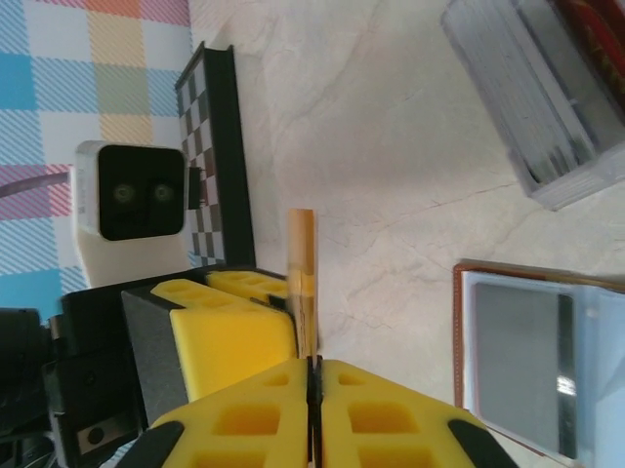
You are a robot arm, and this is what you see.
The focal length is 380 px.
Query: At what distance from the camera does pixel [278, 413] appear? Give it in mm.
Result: 68 mm
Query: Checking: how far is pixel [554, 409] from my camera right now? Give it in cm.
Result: 19.8 cm
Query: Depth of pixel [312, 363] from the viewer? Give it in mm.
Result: 85 mm
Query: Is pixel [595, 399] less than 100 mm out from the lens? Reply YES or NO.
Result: NO
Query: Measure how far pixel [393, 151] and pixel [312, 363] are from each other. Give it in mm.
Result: 237 mm
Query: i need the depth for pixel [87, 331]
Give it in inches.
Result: 5.9 in
